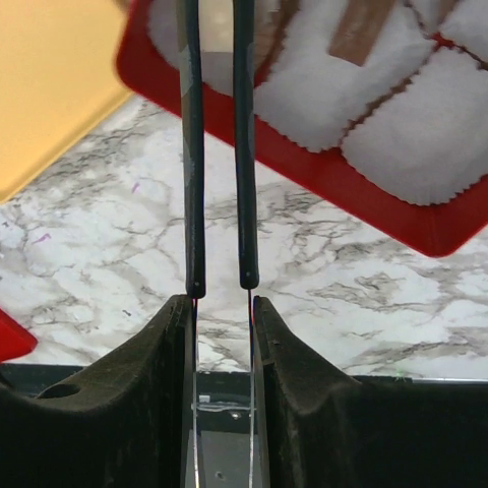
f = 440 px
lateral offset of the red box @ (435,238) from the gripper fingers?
It's 11.5 centimetres to the right.
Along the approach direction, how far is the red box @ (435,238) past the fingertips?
The red box @ (435,238) is 8.0 centimetres ahead.
